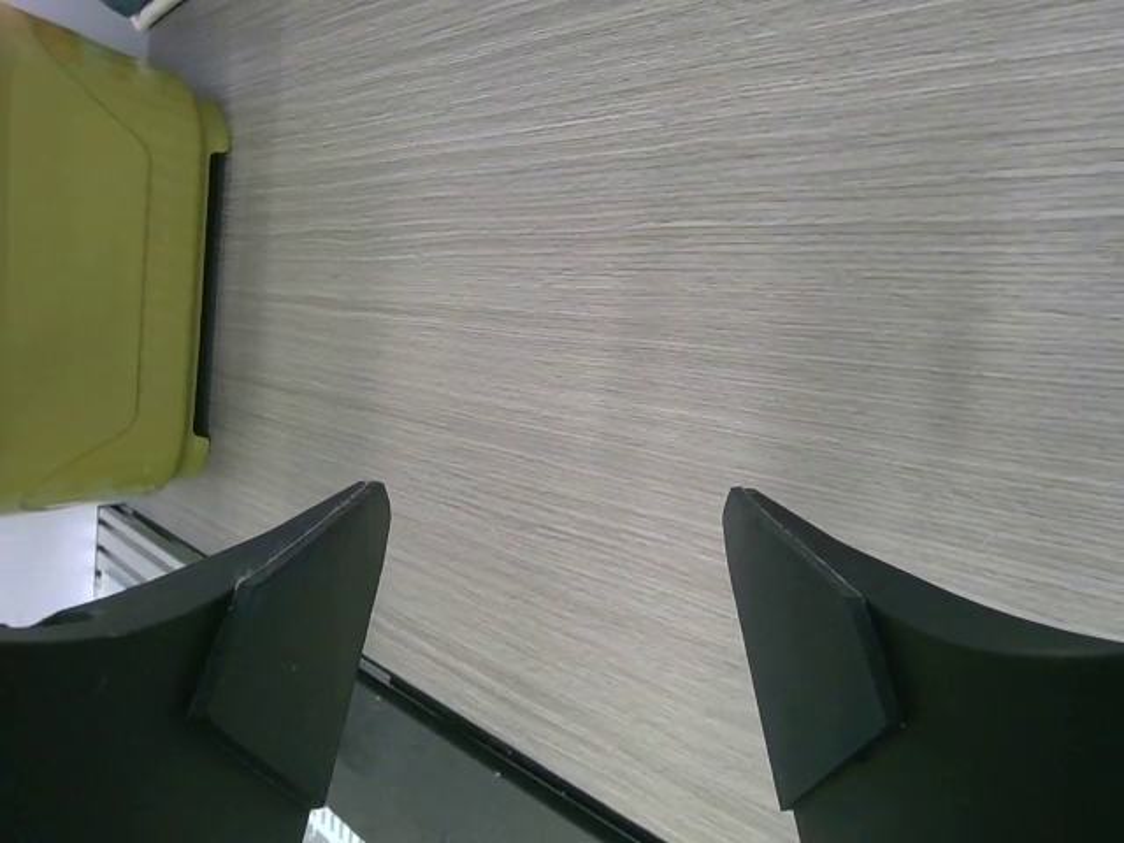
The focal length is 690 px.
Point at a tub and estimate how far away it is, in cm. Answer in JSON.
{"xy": [90, 281], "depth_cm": 48.7}
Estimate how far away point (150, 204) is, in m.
0.509
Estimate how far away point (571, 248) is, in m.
0.342
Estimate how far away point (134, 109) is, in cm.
49.2
